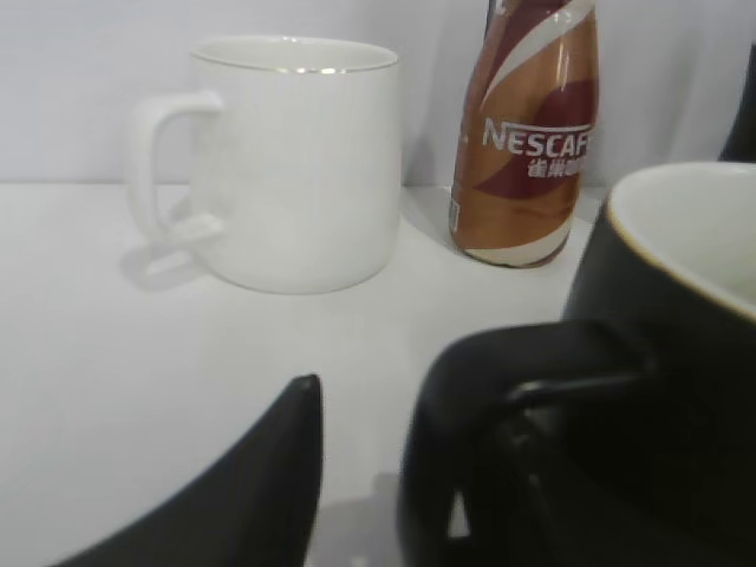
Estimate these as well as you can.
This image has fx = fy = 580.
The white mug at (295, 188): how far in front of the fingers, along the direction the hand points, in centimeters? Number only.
10.7
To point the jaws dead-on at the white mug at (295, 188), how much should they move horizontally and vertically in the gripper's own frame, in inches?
1.3 left, then 1.0 up
